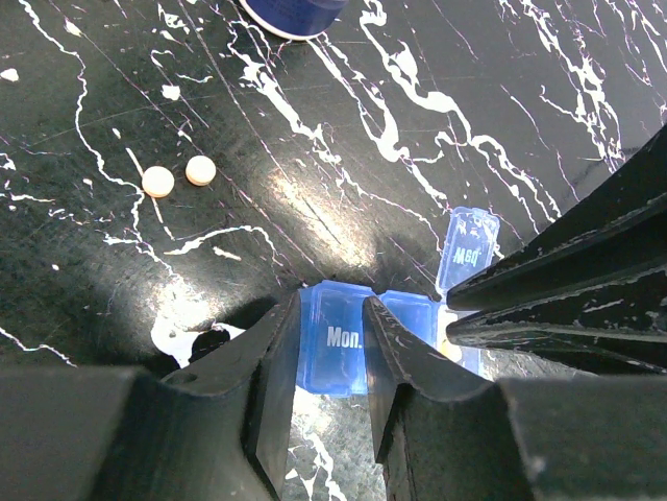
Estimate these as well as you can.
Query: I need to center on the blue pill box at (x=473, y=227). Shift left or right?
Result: That's right.
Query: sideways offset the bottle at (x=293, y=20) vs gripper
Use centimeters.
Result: Roughly 1.6 cm to the left.
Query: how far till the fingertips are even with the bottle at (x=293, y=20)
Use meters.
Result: About 0.101 m, forward only.
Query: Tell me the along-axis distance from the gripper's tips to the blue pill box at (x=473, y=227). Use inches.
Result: Looks like 1.4 in.
